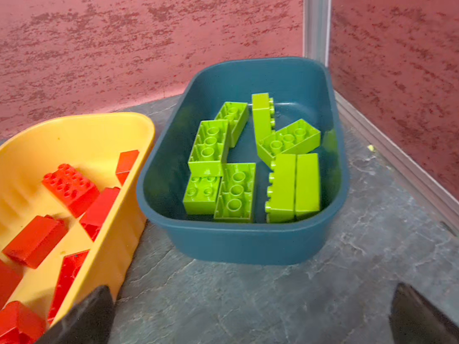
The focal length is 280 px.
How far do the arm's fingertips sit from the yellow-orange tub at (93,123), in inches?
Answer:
About 11.3 inches
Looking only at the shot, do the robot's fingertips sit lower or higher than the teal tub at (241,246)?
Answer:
Lower
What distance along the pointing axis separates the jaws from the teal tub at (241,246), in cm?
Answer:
About 8.3 centimeters
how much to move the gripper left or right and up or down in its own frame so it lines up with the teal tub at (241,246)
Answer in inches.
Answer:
Left: 0.1 inches, down: 2.4 inches
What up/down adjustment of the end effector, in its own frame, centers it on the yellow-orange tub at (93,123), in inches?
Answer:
Down: 1.5 inches
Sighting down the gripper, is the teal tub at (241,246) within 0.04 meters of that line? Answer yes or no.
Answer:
No
